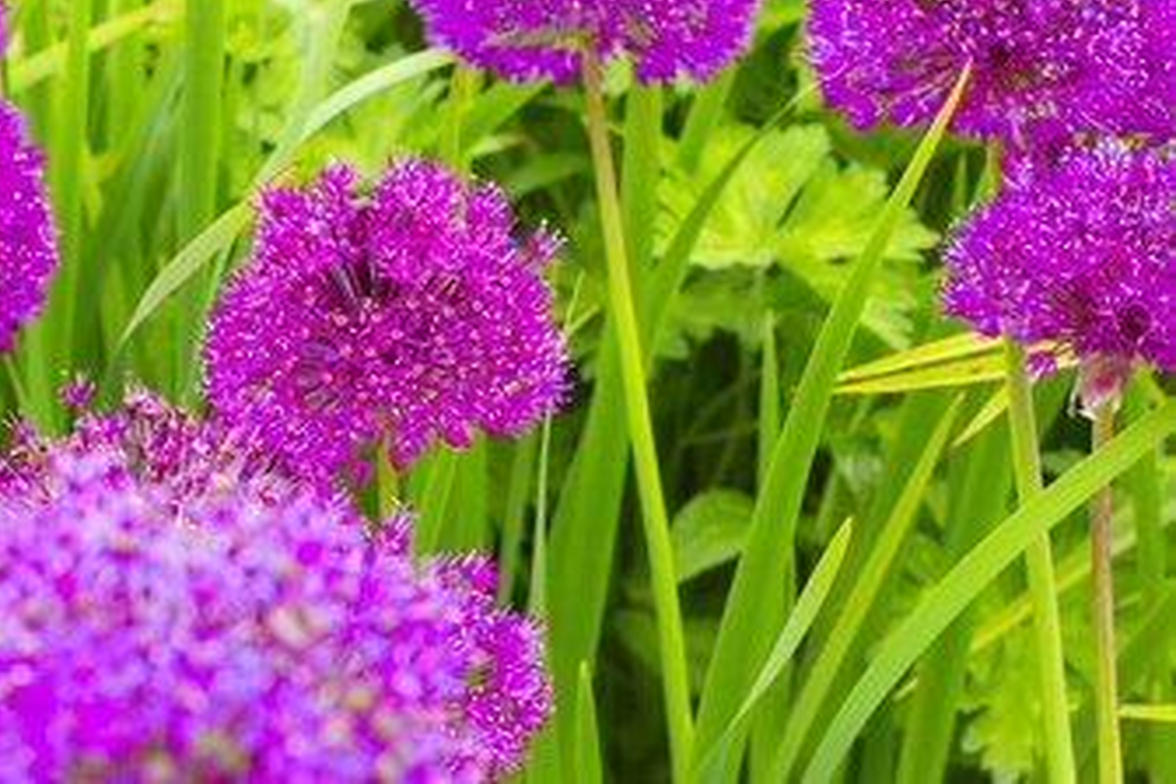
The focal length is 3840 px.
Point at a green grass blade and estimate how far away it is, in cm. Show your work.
Location: (792, 467)
Opposite edges: (694, 747), (960, 82)
Span in pixels = √((960 - 694)² + (747 - 82)²) = 716 px
Actual span ≈ 18.4 cm
Distance from the camera = focal length · actual span / span in pixels = 3840 · 18.4 / 716 = 98.7 cm
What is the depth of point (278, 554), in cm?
63.3
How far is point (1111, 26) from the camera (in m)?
0.904
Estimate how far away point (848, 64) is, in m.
0.947
